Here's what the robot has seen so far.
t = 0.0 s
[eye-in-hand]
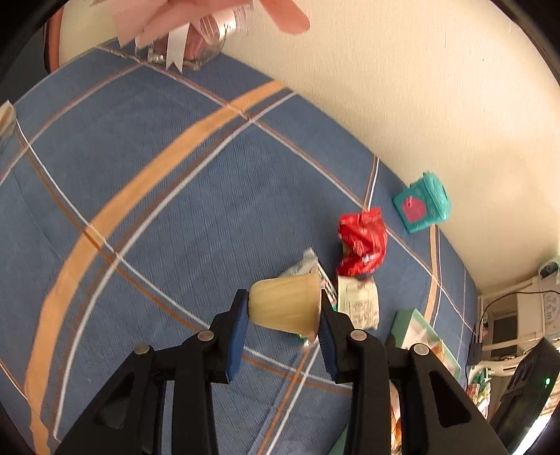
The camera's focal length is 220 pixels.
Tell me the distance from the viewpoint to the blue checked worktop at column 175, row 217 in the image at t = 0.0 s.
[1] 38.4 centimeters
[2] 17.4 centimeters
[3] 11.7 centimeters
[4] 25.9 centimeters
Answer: 2
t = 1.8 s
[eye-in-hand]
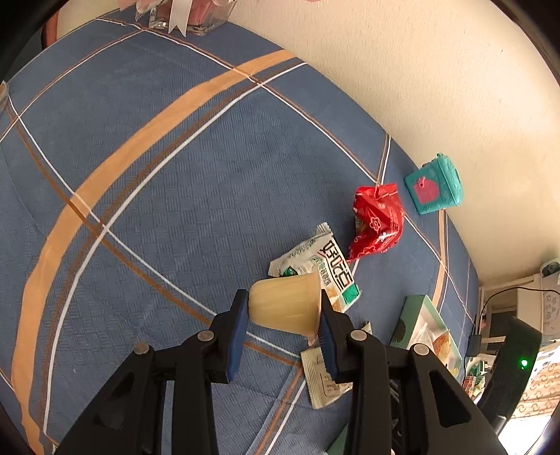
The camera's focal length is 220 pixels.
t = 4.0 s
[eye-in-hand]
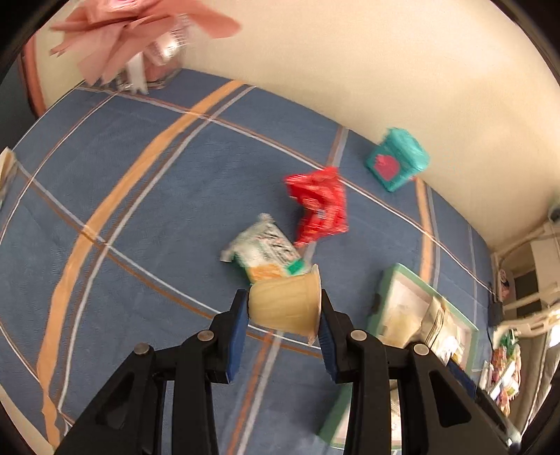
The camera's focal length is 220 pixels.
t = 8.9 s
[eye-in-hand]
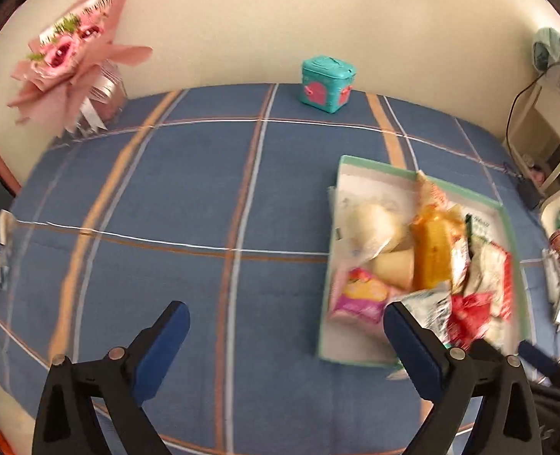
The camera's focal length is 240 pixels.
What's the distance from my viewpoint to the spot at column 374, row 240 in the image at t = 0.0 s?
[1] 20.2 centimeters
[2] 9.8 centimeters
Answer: 1
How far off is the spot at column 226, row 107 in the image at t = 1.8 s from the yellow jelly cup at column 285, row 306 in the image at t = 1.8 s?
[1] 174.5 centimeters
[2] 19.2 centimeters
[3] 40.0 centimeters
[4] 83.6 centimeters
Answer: 2
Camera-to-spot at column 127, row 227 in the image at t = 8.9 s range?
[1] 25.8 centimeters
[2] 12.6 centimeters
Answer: 1
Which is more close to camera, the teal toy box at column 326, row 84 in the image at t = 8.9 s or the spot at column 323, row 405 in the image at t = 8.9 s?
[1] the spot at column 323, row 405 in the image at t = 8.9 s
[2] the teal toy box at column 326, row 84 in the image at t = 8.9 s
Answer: 1
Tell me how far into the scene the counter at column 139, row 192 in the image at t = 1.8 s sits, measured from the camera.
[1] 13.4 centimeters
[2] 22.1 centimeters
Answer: 1
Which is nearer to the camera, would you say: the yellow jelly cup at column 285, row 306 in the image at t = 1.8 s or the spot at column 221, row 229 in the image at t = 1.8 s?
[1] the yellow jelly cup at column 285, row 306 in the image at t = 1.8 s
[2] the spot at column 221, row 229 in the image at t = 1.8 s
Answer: 1
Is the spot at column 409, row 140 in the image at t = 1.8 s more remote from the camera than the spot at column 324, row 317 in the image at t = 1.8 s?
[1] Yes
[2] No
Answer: 1
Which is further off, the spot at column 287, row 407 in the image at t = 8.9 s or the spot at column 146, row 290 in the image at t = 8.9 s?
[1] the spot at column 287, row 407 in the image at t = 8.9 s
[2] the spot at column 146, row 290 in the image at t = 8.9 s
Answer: 2
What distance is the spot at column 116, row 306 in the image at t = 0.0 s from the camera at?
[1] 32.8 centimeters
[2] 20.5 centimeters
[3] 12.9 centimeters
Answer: 3
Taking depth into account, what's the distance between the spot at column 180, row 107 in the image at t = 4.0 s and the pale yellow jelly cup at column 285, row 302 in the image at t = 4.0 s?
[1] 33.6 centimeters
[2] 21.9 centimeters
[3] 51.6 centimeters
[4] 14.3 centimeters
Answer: 1
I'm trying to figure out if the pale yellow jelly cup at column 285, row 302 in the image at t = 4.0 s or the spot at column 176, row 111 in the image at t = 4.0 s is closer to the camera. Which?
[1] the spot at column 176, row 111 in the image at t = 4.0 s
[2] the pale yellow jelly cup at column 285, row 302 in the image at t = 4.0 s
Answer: 2
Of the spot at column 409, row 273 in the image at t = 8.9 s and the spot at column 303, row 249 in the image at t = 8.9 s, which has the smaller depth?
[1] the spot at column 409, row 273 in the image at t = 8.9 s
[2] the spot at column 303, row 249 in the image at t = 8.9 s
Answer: 1
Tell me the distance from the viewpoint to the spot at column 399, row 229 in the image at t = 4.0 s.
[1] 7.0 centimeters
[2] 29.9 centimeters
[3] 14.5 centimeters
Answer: 2
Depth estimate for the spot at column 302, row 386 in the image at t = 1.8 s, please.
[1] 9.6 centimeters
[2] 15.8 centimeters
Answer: 2
